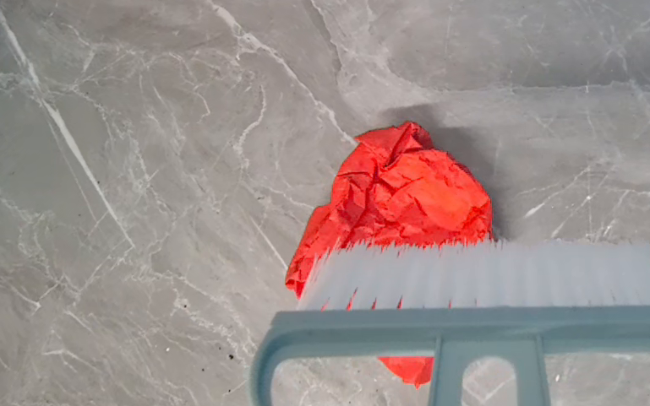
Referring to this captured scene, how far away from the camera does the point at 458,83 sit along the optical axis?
12.25 inches

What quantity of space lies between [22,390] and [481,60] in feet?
1.061

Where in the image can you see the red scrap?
[410, 190]

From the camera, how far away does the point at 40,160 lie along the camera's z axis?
44.7 centimetres

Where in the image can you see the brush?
(490, 357)

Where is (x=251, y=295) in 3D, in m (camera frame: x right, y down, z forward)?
(-0.036, 0.046, 0.347)

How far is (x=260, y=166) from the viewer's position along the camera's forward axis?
1.188ft

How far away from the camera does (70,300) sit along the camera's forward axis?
0.406m

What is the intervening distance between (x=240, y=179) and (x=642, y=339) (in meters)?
0.288

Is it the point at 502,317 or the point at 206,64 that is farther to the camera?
the point at 206,64

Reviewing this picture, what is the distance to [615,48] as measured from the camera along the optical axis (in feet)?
0.885

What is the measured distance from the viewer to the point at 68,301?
40.7 centimetres

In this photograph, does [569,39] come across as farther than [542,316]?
Yes

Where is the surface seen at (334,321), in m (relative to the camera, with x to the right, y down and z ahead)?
(0.003, 0.022, 0.120)

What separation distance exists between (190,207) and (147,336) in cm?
7.1

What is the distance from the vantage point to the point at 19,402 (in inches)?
16.01

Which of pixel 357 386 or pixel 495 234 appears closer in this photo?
pixel 495 234

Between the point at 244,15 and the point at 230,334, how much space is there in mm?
188

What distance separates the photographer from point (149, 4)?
0.435 meters
